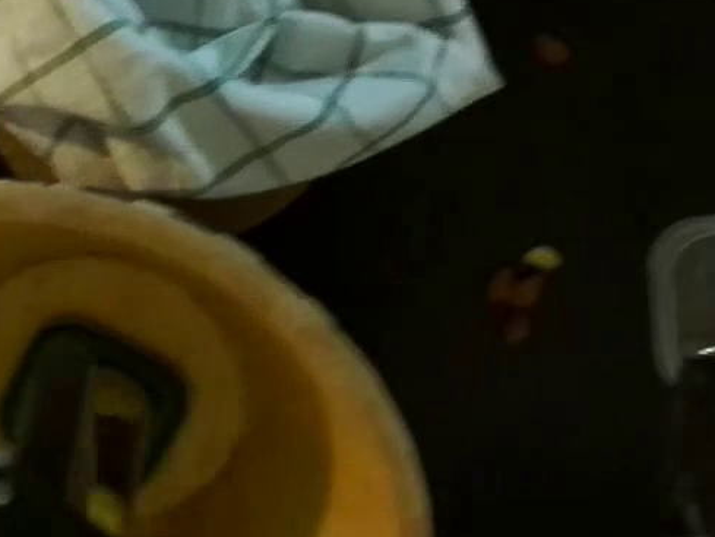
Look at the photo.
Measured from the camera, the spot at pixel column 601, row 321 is 0.559m away.
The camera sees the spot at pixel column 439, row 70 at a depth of 0.463m.
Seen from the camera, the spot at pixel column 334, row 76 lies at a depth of 0.452m.
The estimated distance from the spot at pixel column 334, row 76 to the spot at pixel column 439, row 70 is 0.045m.
